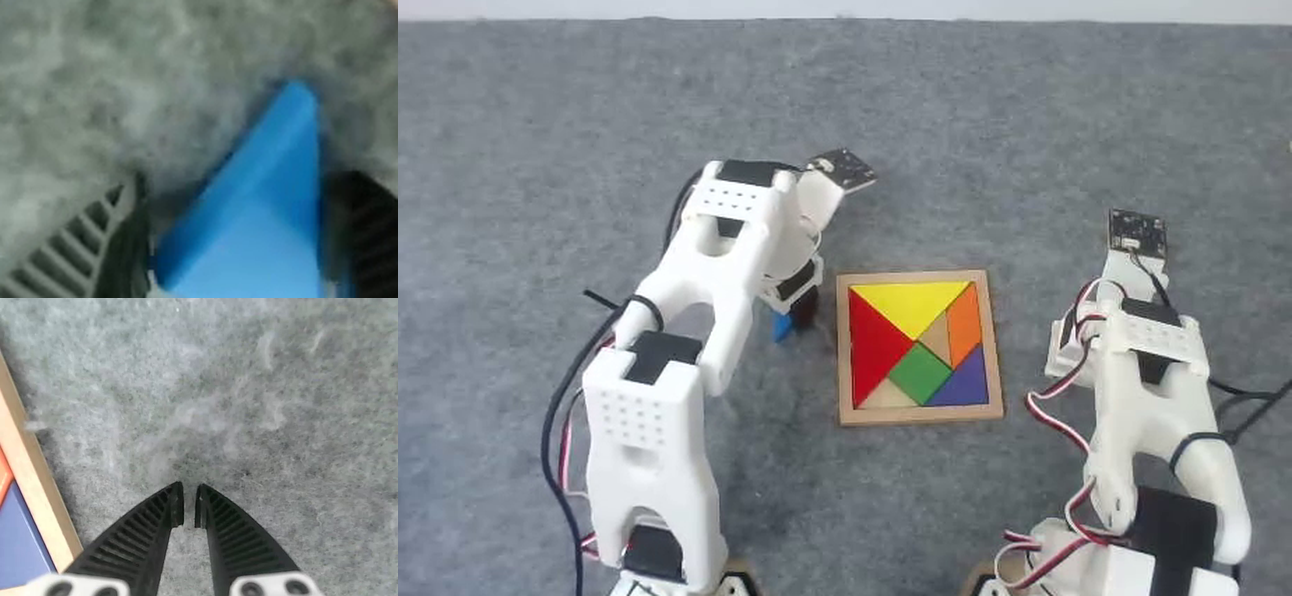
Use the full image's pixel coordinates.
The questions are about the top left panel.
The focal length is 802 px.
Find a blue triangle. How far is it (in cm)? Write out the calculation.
Position in the image: (259, 230)
Edges: (175, 222), (320, 219)
Size in pixels = √((320 - 175)² + (222 - 219)²) = 145 px
True size ≈ 2.0 cm
Depth = focal length × true size / size in pixels = 802 × 2.0 / 145 = 11.1 cm
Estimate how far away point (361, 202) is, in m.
0.11
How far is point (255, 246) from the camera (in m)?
0.11
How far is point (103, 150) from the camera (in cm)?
11.2
